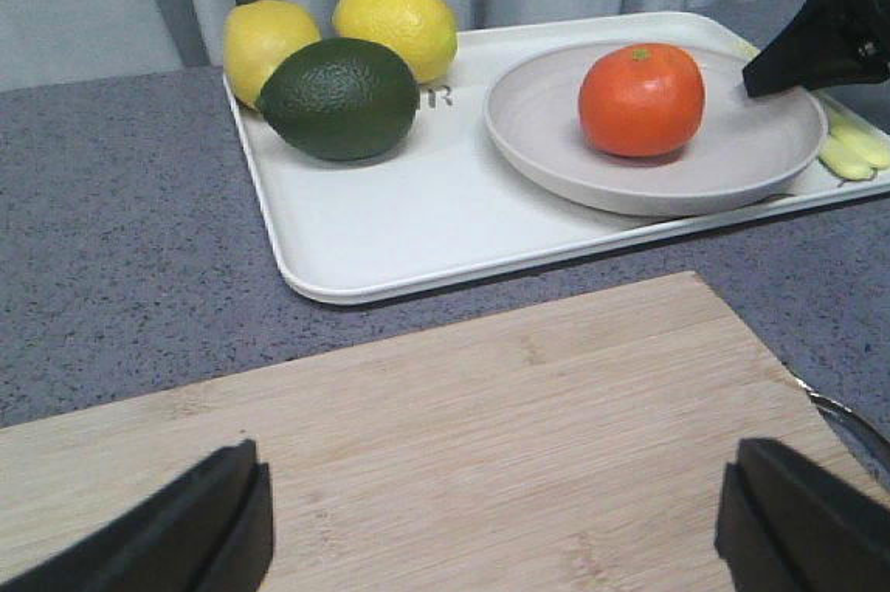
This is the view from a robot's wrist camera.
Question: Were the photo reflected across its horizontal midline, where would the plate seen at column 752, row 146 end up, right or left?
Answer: right

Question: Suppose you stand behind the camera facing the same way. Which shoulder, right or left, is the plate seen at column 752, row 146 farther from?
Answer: left

